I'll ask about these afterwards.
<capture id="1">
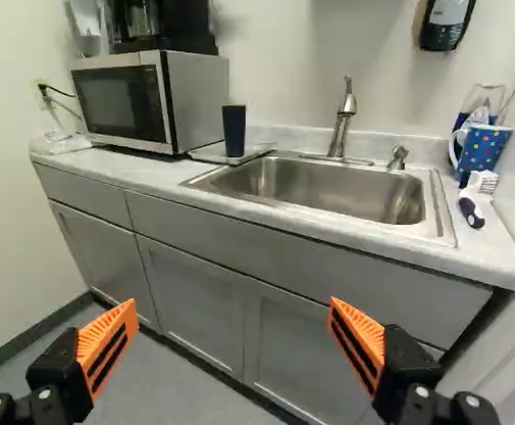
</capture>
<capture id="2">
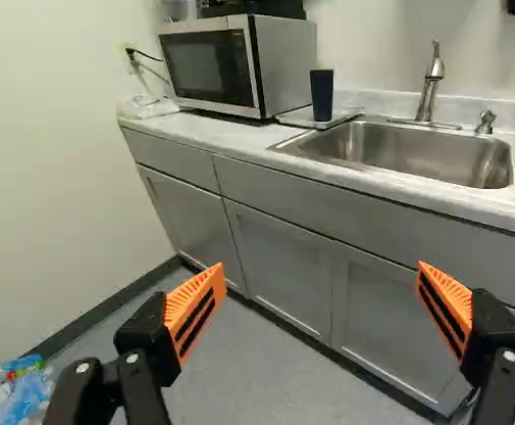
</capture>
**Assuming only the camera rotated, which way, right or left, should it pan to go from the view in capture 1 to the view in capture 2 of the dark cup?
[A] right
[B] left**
B

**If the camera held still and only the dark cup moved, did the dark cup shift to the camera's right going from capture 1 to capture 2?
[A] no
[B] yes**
B

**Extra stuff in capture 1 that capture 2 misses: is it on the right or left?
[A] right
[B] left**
A

